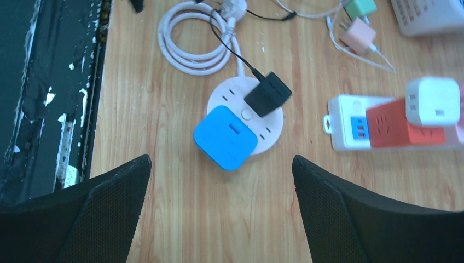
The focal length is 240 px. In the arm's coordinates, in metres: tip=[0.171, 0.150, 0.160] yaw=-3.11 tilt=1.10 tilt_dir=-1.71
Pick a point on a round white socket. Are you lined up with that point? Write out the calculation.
Round white socket: pixel (229, 93)
Spot straight below the gripper: (186, 170)
Offset right in the picture: about 0.046 m
Offset up in the picture: about 0.093 m
Picture right, in the arm's axes = (cos(yaw), sin(yaw)) = (cos(-3.11), sin(-3.11)) = (-1.000, -0.032)
Picture up, in the arm's axes = (-sin(yaw), cos(yaw)) = (0.032, -1.000)
Move = offset right * picture right + offset up * picture up = 0.046 * (-1.000, -0.032) + 0.093 * (0.032, -1.000) = (-0.043, -0.094) m
New position = tip + move = (0.171, 0.150) + (-0.043, -0.094) = (0.128, 0.056) m
Distance to move = sqrt((-0.043)^2 + (-0.094)^2) = 0.103 m
Lined up (within 0.02 m)? 0.103 >= 0.02, so no
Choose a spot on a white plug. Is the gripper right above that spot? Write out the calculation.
White plug: pixel (432, 91)
Spot straight below the gripper: (186, 170)
Offset right in the picture: about 0.265 m
Offset up in the picture: about 0.089 m
Picture right, in the arm's axes = (cos(yaw), sin(yaw)) = (cos(-3.11), sin(-3.11)) = (-1.000, -0.032)
Picture up, in the arm's axes = (-sin(yaw), cos(yaw)) = (0.032, -1.000)
Move = offset right * picture right + offset up * picture up = 0.265 * (-1.000, -0.032) + 0.089 * (0.032, -1.000) = (-0.262, -0.097) m
New position = tip + move = (0.171, 0.150) + (-0.262, -0.097) = (-0.091, 0.053) m
Distance to move = sqrt((-0.262)^2 + (-0.097)^2) = 0.279 m
Lined up (within 0.02 m)? 0.279 >= 0.02, so no
